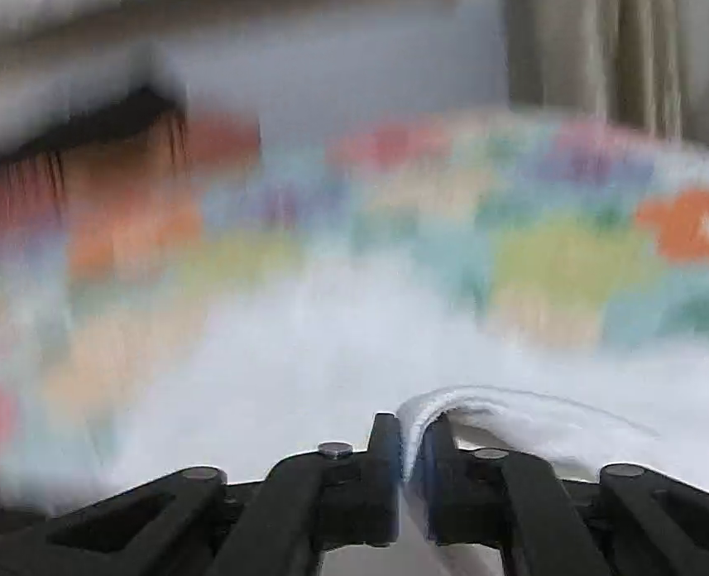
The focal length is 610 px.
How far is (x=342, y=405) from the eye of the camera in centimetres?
31.8

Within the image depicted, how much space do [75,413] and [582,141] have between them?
64.0 cm

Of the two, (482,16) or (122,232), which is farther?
(482,16)

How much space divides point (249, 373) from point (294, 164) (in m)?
0.454

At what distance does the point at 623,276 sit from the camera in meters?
0.425

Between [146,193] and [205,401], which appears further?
[146,193]

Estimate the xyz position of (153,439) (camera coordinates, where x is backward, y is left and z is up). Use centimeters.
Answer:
(-31.9, 11.3, -8.4)

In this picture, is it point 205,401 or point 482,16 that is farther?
point 482,16

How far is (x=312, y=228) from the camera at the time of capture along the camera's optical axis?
1.911 feet

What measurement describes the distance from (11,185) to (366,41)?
0.757 metres

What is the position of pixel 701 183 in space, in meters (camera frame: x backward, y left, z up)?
(-0.562, -0.365, 0.111)

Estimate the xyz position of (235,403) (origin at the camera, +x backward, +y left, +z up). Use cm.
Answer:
(-33.8, 6.8, -6.5)

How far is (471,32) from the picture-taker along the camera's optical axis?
1268 mm

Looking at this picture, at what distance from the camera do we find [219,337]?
0.420 meters

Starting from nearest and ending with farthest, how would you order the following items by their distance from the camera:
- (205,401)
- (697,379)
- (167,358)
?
(697,379) → (205,401) → (167,358)

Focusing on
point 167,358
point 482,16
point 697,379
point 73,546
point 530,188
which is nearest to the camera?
point 73,546

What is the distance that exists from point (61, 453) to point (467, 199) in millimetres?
431

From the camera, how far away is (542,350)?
1.105ft

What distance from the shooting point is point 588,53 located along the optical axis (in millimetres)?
1037

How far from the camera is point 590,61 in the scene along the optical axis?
1044 millimetres

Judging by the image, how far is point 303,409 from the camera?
0.321m

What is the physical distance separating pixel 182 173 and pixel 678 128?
3.407 feet

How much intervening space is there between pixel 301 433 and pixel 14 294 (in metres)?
0.388
